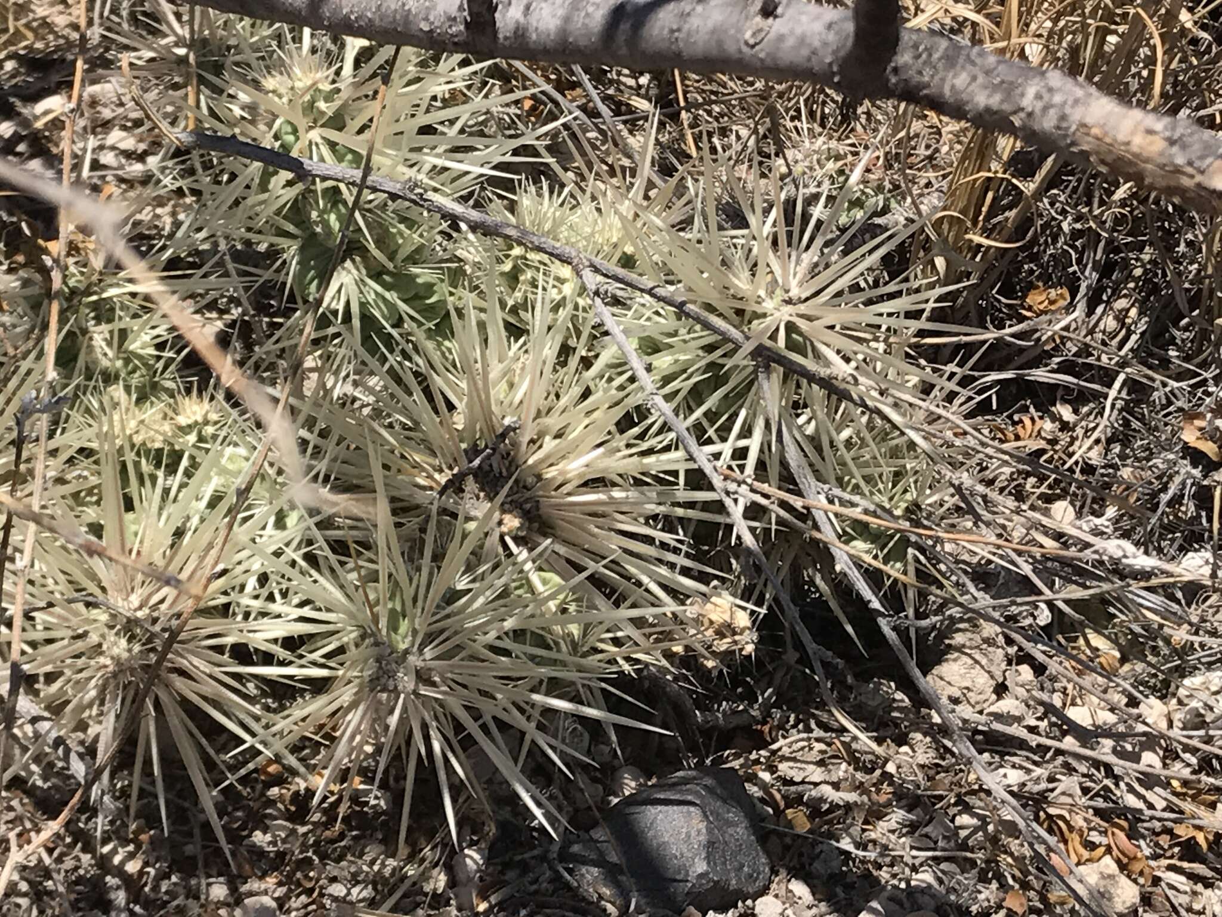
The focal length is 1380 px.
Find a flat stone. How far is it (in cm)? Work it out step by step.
Pixel: (971, 665)
Edges: (954, 705), (986, 622)
Size in the image = √((986 - 954)² + (705 - 622)²) = 89 px
Physical size ≈ 2.4 cm
Depth = focal length · physical size / size in the image = 1380 · 2.4 / 89 = 37.2 cm
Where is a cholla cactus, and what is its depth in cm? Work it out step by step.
Pixel: (139, 612)
Edges: (107, 399), (165, 824)
Size in the image = √((165 - 107)² + (824 - 399)²) = 429 px
Physical size ≈ 9.0 cm
Depth = focal length · physical size / size in the image = 1380 · 9.0 / 429 = 29.0 cm
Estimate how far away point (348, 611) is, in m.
0.29
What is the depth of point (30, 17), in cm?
39.4
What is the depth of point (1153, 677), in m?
0.38
